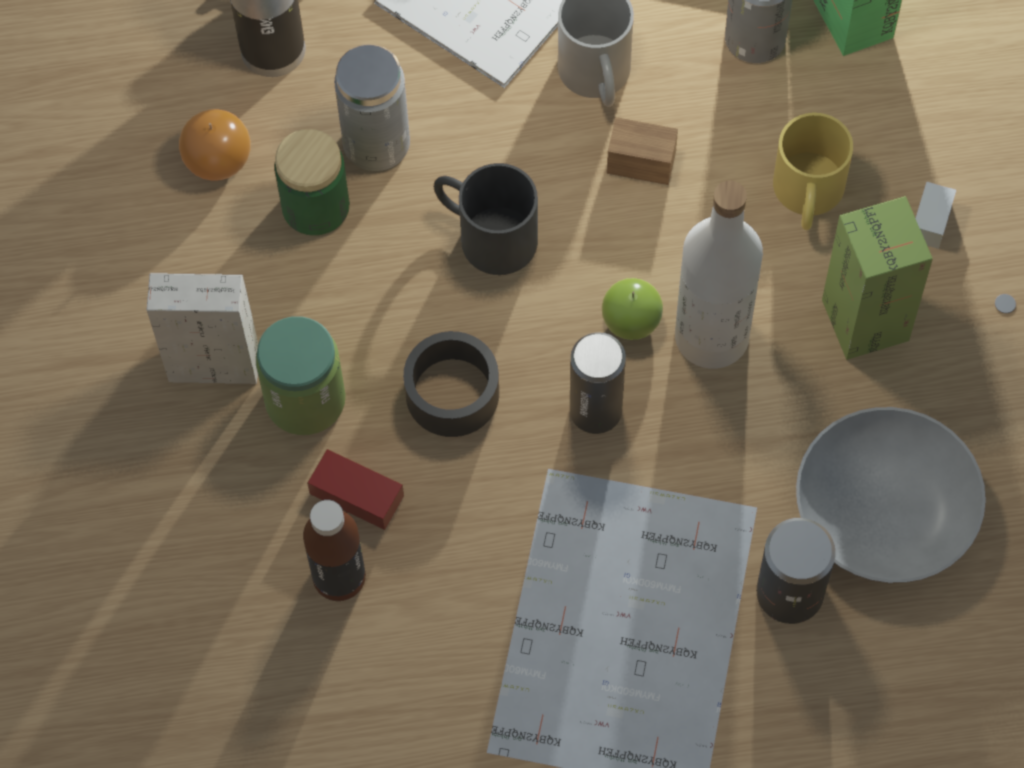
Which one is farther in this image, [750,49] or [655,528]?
[750,49]

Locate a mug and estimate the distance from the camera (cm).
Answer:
(595, 46), 277.4 cm

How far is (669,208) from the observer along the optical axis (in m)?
2.813

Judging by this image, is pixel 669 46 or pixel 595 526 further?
pixel 669 46

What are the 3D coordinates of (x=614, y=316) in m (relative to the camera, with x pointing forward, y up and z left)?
(2.712, 0.067, -0.102)

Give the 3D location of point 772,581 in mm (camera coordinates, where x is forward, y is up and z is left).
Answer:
(2545, -185, -244)

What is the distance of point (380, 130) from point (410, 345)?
0.220 metres

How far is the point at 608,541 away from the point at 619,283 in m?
0.263

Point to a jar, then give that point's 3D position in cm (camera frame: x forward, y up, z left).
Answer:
[311, 182], at (270.6, 20.1, 20.0)

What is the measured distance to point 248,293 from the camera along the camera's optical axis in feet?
9.118

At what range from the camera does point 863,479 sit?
2.683 metres

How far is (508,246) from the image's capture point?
2.727m

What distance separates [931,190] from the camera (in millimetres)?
2782

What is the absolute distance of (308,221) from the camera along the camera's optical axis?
2770 mm

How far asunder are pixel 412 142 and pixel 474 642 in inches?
21.87

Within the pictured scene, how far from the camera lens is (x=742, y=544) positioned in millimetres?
2661

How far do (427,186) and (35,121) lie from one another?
1.387 feet

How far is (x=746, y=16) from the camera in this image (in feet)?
9.186
